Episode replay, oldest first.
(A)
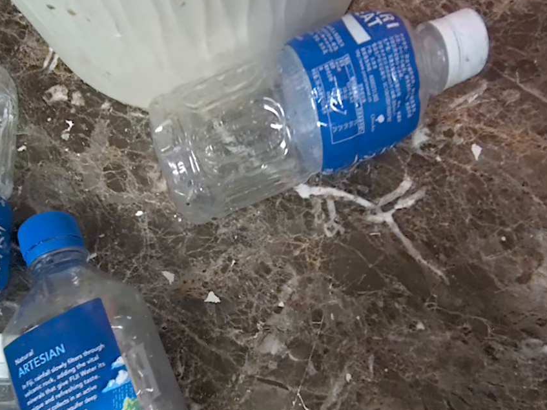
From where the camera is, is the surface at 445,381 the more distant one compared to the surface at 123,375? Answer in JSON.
{"answer": true}
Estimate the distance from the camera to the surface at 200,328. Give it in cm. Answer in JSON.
{"answer_cm": 23.2}
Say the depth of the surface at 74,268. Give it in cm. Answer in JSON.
{"answer_cm": 19.8}
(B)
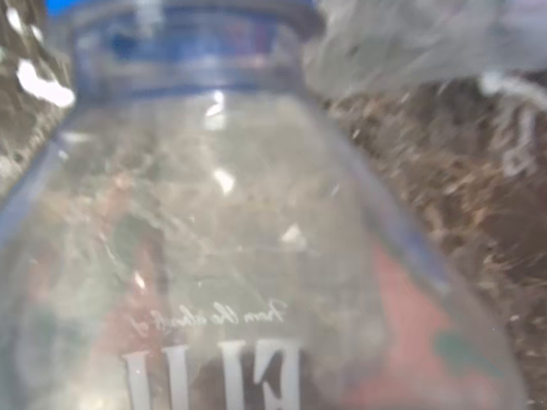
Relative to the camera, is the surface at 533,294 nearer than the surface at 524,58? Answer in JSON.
{"answer": false}
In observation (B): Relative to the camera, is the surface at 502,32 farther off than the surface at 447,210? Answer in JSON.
{"answer": false}
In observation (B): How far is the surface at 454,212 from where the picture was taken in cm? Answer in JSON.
{"answer_cm": 15.0}
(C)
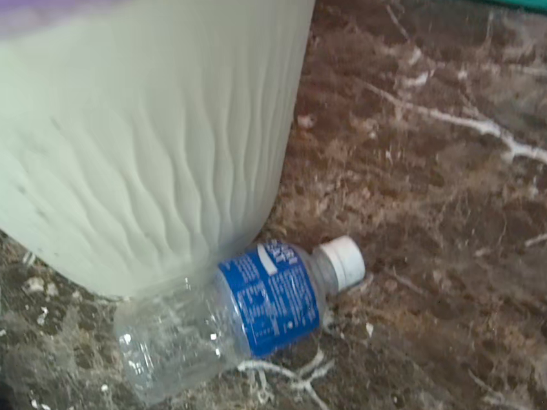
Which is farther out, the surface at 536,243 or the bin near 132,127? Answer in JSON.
{"answer": "surface at 536,243"}
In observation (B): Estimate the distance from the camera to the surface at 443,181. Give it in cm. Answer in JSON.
{"answer_cm": 15.0}
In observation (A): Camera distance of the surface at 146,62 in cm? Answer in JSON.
{"answer_cm": 22.5}
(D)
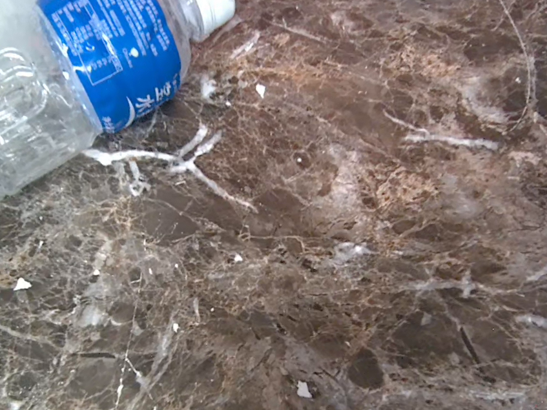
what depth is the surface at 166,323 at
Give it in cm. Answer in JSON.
{"answer_cm": 20.3}
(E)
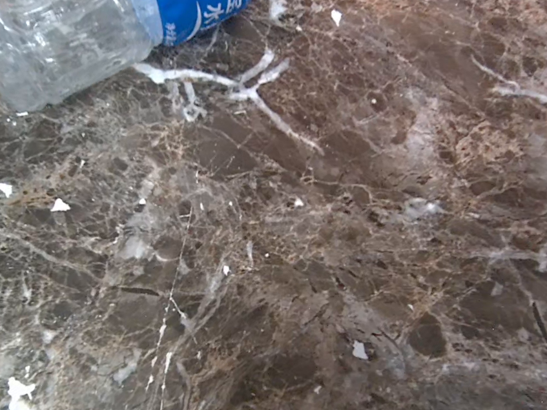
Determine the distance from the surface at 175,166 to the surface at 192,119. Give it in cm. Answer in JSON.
{"answer_cm": 2.5}
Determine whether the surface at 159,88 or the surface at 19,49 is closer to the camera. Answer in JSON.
{"answer": "surface at 19,49"}
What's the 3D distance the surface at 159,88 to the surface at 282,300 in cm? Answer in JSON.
{"answer_cm": 11.6}
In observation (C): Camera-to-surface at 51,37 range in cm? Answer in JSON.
{"answer_cm": 11.3}
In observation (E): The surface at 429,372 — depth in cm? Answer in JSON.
{"answer_cm": 18.4}
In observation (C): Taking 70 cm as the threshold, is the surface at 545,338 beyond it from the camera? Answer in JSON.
{"answer": false}
